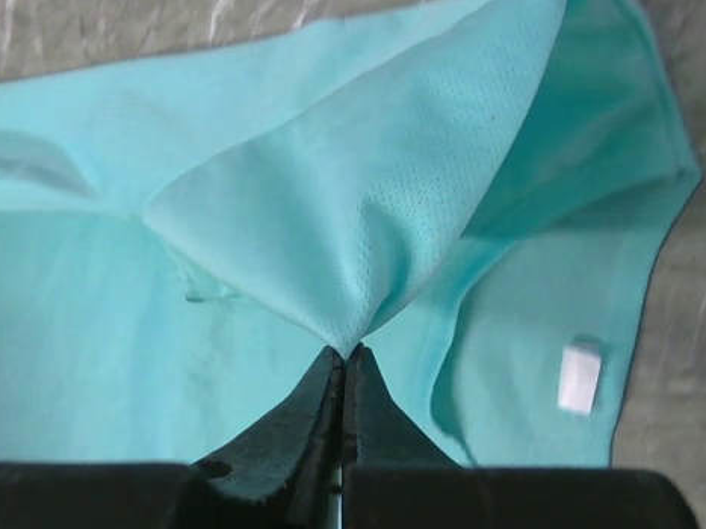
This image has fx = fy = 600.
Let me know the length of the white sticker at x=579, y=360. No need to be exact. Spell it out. three centimetres
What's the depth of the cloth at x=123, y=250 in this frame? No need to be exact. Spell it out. thirty-five centimetres
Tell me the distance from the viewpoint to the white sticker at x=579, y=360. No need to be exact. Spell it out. twenty-four centimetres
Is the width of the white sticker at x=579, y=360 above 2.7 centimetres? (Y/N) N
